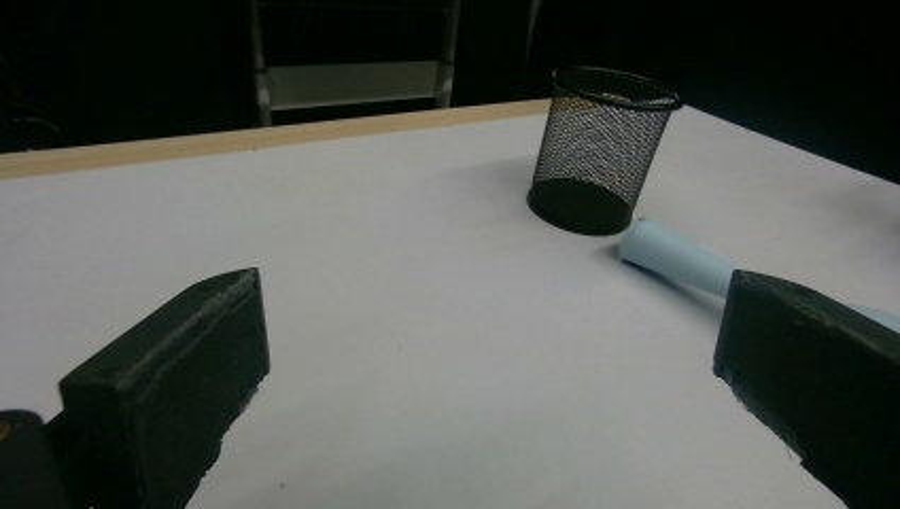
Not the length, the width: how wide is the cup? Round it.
3 inches

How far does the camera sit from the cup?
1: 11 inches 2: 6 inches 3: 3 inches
1

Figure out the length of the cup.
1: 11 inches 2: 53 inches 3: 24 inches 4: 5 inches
4

